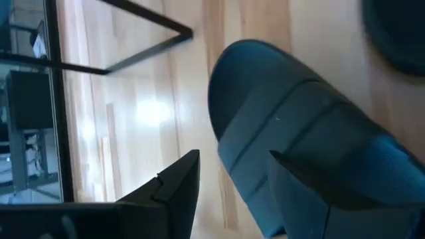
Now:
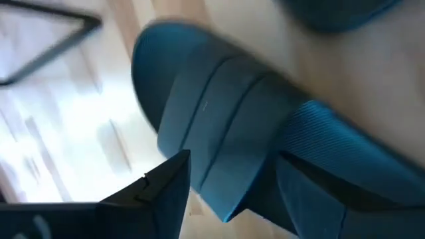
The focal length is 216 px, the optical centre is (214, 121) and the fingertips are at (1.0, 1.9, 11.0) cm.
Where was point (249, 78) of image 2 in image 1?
[327, 102]
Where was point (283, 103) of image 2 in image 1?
[355, 132]
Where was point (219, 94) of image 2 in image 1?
[292, 113]
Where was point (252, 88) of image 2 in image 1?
[328, 112]
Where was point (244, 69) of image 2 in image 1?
[324, 93]
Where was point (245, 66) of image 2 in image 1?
[325, 90]
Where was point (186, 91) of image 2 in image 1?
[258, 108]
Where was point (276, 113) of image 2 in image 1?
[346, 141]
